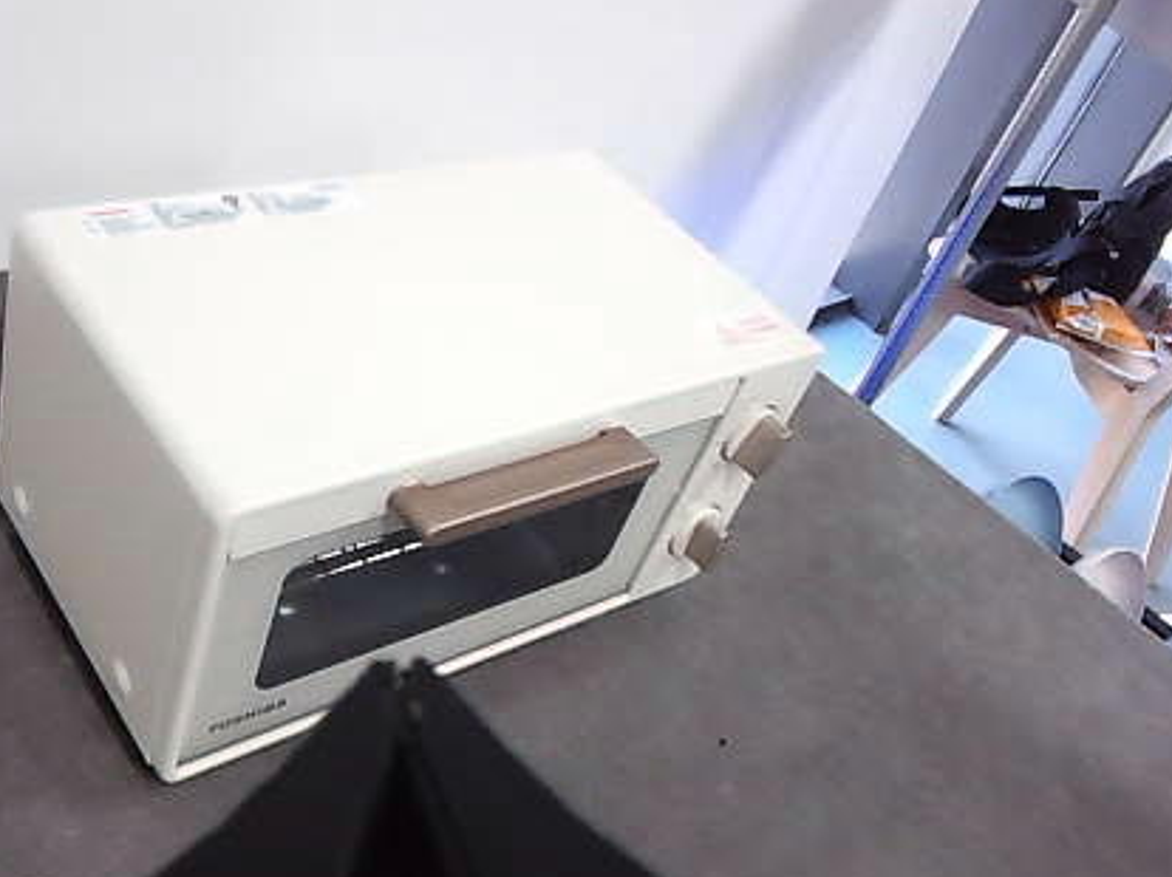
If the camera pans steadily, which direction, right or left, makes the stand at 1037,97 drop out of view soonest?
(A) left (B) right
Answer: A
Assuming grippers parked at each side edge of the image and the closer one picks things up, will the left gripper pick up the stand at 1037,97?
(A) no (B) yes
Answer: A
